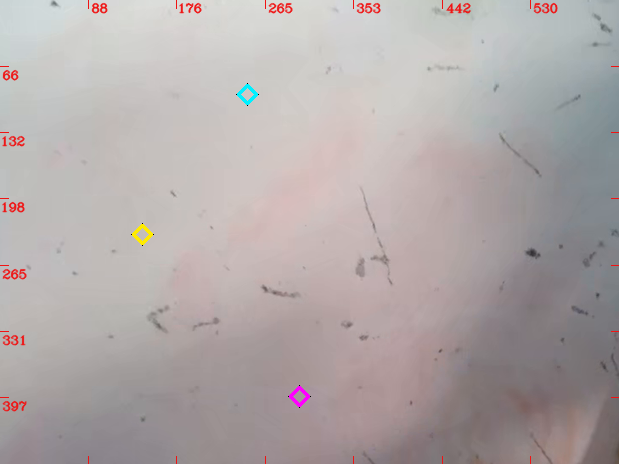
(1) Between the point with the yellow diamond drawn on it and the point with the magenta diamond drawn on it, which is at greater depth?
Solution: point with the yellow diamond drawn on it
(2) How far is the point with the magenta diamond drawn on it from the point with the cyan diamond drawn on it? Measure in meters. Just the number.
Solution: 0.091
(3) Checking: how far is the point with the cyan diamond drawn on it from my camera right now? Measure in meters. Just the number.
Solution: 0.195
